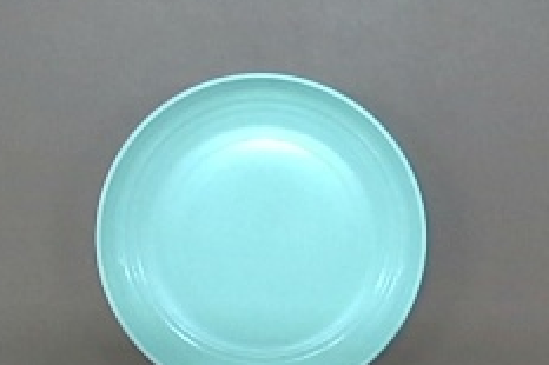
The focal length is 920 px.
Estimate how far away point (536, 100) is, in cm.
56.3
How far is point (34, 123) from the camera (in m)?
0.56
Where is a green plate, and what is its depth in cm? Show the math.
Pixel: (262, 241)
Opposite edges: (95, 237), (427, 237)
Size in pixels = 427 − 95 = 332 px
Physical size ≈ 19.8 cm
Distance from the camera = focal length × physical size / size in pixels = 920 × 19.8 / 332 = 54.9 cm
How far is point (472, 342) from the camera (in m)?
0.58
